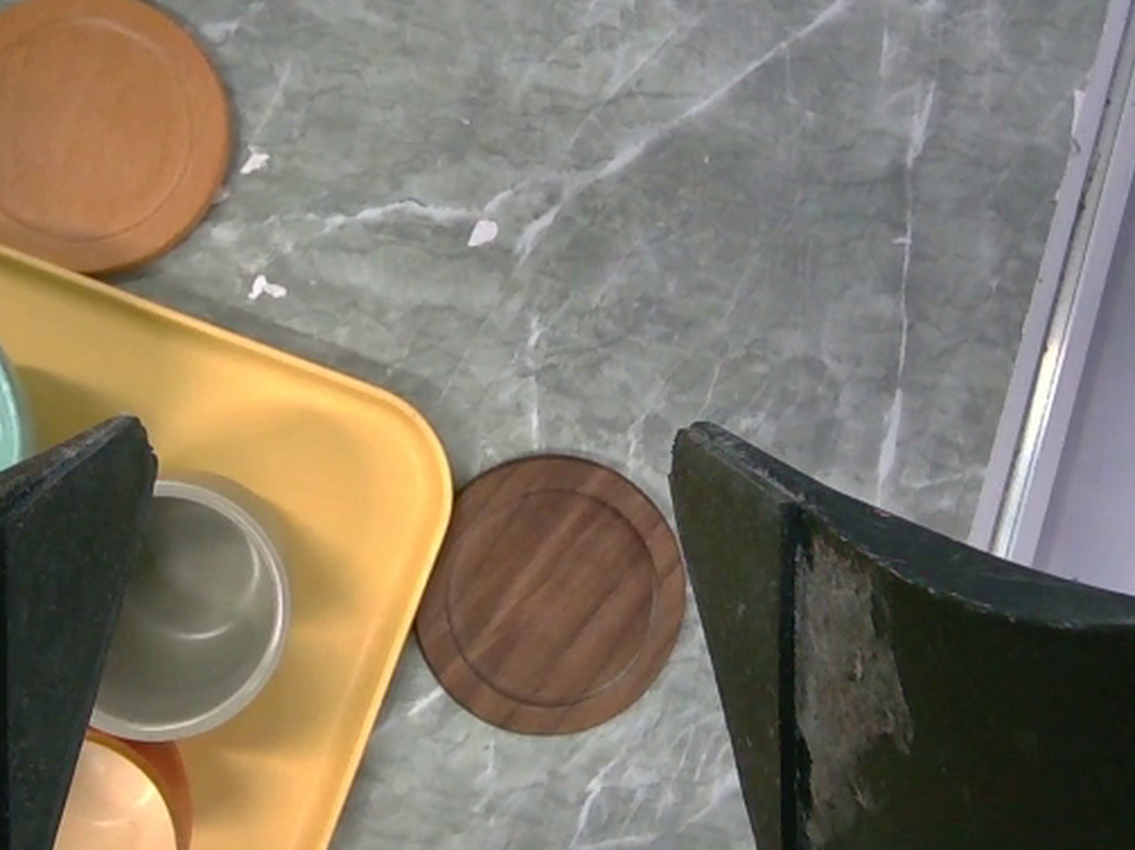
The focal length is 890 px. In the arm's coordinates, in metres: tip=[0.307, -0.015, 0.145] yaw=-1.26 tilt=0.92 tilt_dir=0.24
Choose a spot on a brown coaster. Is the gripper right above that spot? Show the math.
Brown coaster: pixel (549, 618)
Going straight down, the gripper lands at: (396, 398)
Error right in the picture ~ 0.050 m
Error up in the picture ~ -0.072 m
Picture right, in the arm's axes = (cos(yaw), sin(yaw)) = (cos(-1.26), sin(-1.26)) = (0.306, -0.952)
Picture up, in the arm's axes = (-sin(yaw), cos(yaw)) = (0.952, 0.306)
Move = error right * picture right + error up * picture up = 0.050 * (0.306, -0.952) + (-0.072) * (0.952, 0.306) = (-0.053, -0.070) m
Target = tip + move = (0.307, -0.015) + (-0.053, -0.070) = (0.254, -0.085) m
Distance to move = sqrt((-0.053)**2 + (-0.070)**2) = 0.088 m
Lined up (within 0.02 m)? 0.088 >= 0.02, so no
